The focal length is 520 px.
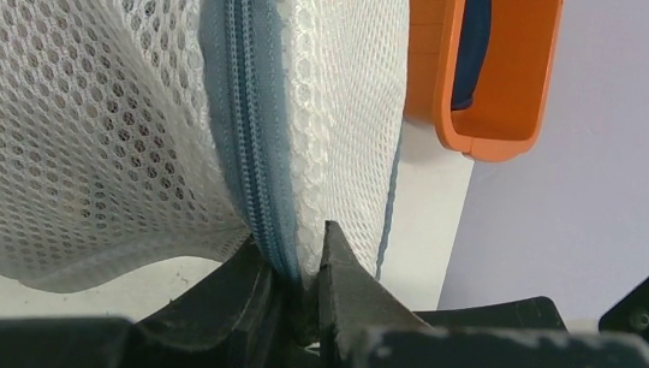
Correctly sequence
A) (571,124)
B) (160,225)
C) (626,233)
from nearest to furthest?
(160,225)
(626,233)
(571,124)

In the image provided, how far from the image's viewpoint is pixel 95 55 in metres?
0.107

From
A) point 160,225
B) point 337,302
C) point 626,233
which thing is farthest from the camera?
point 626,233

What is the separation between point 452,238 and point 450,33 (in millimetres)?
415

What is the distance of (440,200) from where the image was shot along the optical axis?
0.728 metres

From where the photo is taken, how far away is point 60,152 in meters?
0.120

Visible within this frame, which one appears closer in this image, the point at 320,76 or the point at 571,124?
the point at 320,76

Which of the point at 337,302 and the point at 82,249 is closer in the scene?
the point at 337,302

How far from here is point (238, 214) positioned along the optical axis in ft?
0.343

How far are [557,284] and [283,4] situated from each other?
2.465 ft

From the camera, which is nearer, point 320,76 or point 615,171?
point 320,76

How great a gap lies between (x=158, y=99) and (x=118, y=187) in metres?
0.032

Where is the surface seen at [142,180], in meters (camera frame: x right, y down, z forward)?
(-0.042, -0.001, 0.119)

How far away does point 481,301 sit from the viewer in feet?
2.630

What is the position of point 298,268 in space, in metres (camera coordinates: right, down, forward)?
(-0.005, 0.017, 0.105)

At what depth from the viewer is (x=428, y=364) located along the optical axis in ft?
0.104

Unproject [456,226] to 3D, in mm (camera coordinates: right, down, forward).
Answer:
(200, 64, 791)

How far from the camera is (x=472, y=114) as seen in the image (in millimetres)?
677

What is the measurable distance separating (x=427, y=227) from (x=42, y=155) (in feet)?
2.064

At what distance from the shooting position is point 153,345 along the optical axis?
0.133 ft

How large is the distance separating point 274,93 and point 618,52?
79.3 centimetres

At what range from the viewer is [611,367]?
0.032 m
